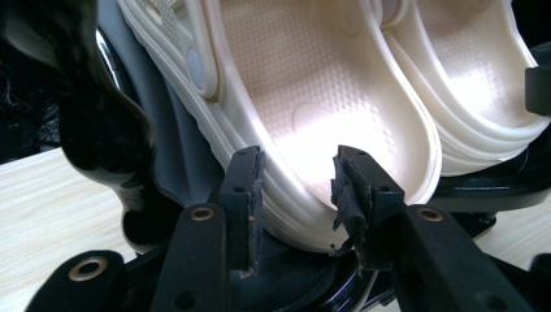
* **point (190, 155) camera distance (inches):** 6.1
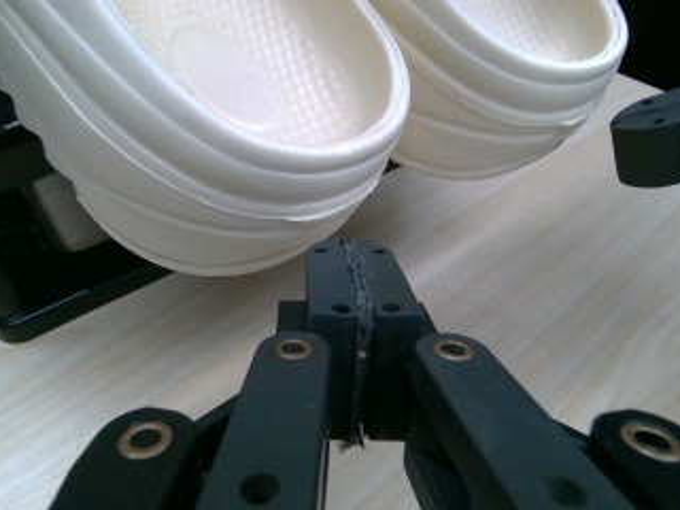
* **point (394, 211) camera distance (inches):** 11.3
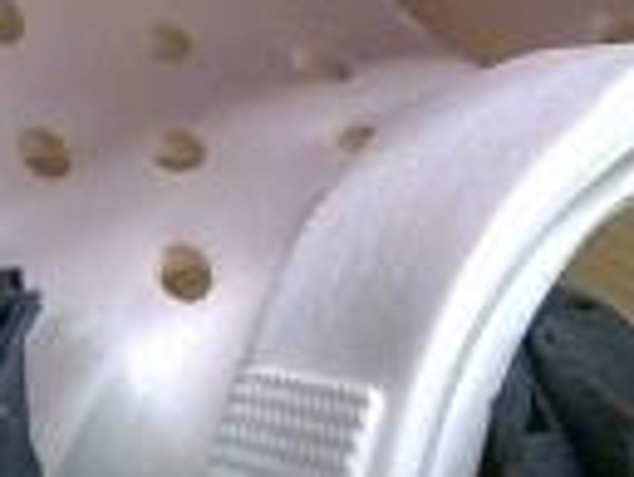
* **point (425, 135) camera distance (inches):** 3.3
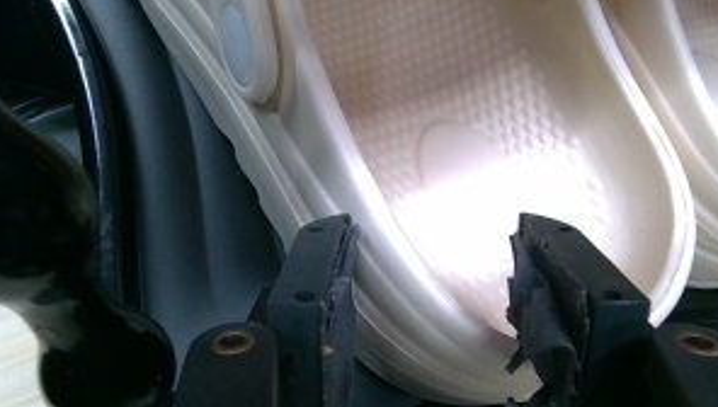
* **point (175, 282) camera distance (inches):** 5.8
